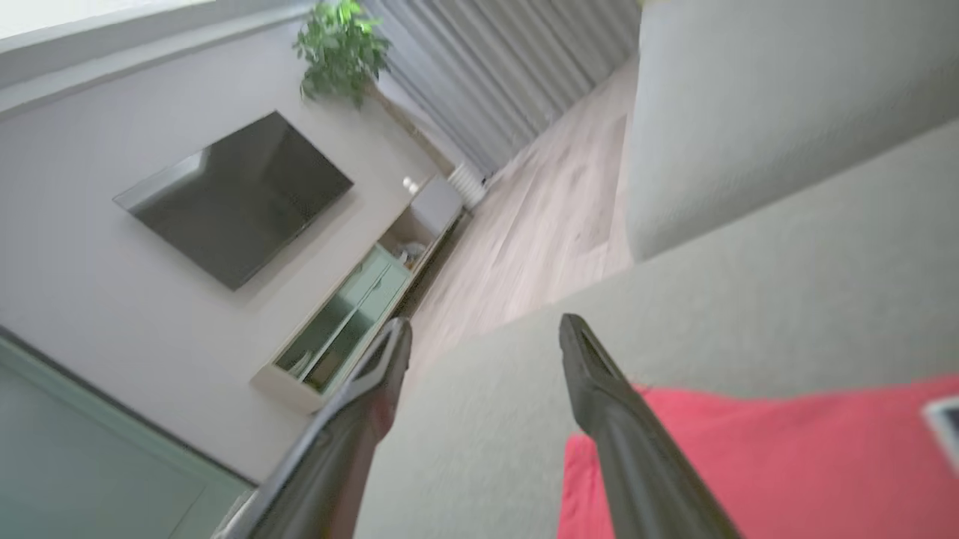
**Question:** Splitting the photo down the middle, which half would be wrong to throw away if the grey fabric sofa cushion at pixel (790, 84) is needed, left or right?
A. left B. right
**Answer:** B

**Question:** Turning the camera which way, left or right, would fail to move the garment at pixel (820, 465) toward the centre of the frame?
A. left B. right
**Answer:** A

**Question:** Poking the garment at pixel (820, 465) so it moves toward the image's vertical centre line: right or left side?
A. left B. right
**Answer:** B

**Question:** Would a gripper entering from the left border of the photo reach the grey fabric sofa cushion at pixel (790, 84) sooner than one entering from the right border?
A. no B. yes
**Answer:** A

